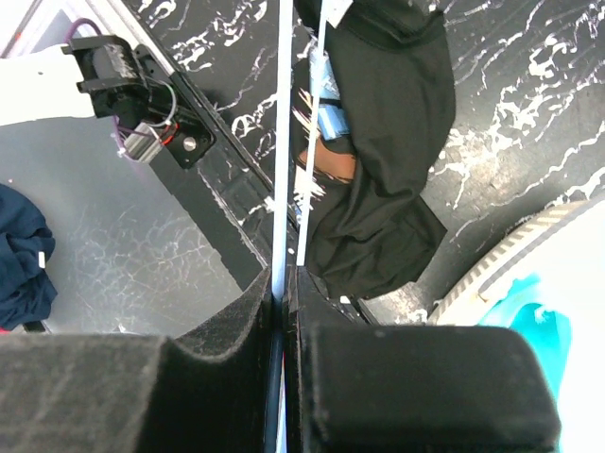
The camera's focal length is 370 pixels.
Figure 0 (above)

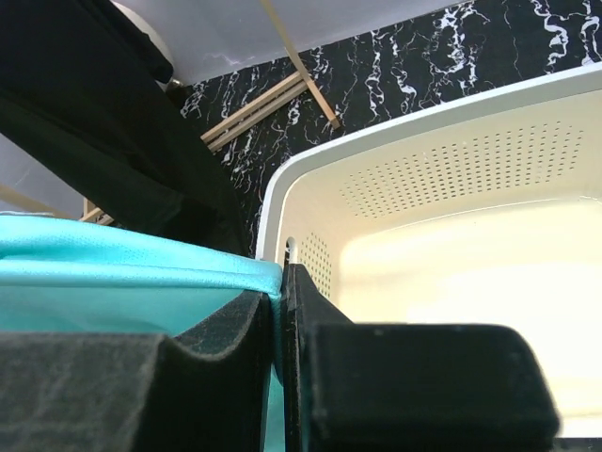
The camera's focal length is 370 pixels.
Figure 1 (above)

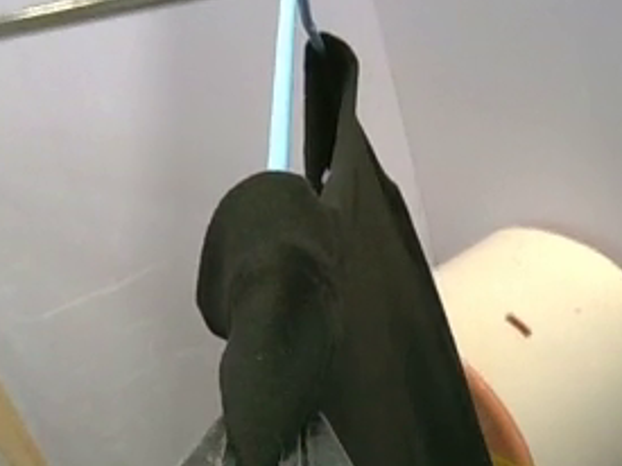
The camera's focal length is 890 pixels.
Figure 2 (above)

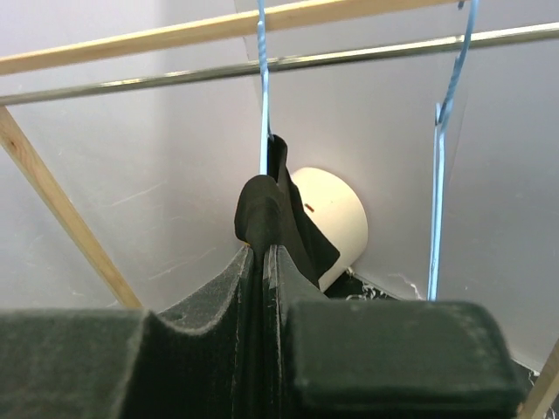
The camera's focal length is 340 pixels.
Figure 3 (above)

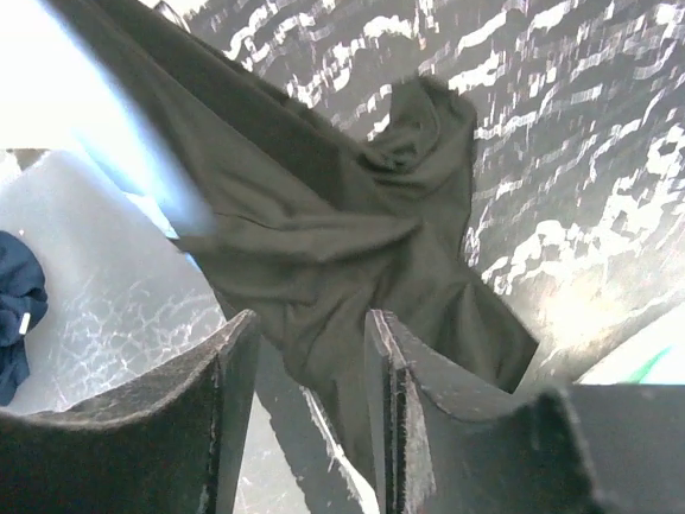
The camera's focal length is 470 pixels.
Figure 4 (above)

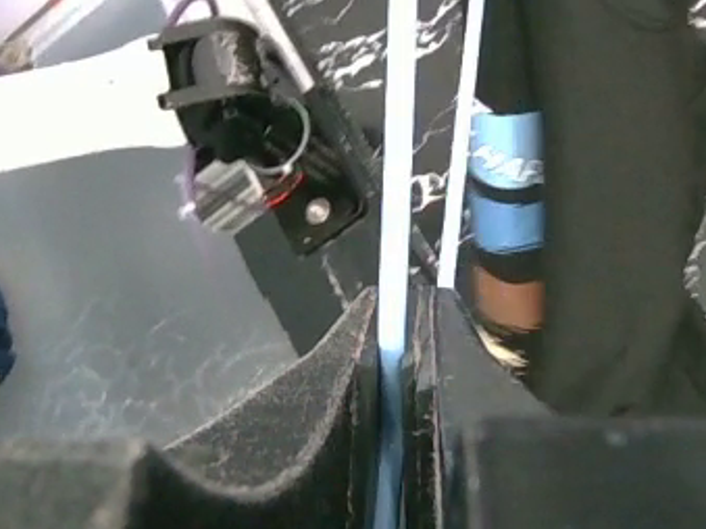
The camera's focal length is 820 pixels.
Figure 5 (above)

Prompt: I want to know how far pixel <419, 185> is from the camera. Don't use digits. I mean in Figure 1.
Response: forty-three centimetres

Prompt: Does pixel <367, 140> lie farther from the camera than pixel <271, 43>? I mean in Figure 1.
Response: no

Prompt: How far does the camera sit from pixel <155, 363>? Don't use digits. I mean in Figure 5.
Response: seventy centimetres

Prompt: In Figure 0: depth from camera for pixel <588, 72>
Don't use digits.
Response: thirty-eight centimetres

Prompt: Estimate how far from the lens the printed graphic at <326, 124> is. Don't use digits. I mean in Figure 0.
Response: forty centimetres

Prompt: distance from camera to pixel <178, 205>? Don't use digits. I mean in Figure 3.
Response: seventy centimetres

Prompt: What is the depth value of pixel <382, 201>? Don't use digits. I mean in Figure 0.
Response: forty-one centimetres

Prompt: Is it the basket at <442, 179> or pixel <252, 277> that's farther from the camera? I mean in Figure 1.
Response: the basket at <442, 179>

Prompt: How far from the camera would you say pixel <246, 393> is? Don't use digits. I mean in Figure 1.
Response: eight centimetres

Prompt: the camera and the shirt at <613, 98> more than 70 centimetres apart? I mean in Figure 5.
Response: no

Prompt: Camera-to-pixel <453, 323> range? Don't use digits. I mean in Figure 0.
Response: twenty-seven centimetres

